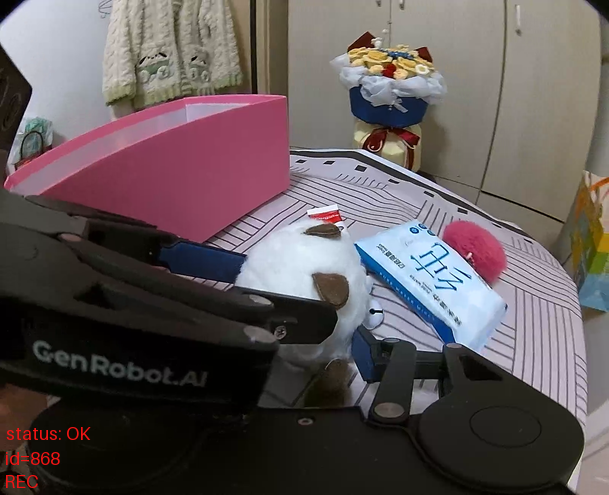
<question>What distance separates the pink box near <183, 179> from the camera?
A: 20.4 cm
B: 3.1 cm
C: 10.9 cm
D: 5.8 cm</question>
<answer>A</answer>
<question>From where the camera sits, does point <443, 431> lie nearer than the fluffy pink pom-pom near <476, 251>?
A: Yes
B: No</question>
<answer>A</answer>
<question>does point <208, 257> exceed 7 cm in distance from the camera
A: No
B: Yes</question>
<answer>B</answer>
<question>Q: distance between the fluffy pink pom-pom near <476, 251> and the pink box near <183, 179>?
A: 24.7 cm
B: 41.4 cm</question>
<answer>A</answer>
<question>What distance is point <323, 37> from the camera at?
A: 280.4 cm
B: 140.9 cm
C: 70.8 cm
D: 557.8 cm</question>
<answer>C</answer>
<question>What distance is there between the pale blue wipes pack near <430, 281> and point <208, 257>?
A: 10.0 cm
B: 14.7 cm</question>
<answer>B</answer>
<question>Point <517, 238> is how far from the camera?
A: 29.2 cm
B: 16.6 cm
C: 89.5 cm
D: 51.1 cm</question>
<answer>A</answer>
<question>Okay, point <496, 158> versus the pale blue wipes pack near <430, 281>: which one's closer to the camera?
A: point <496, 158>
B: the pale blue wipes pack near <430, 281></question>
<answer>B</answer>
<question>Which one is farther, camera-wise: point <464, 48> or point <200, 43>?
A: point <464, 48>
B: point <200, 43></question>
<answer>B</answer>
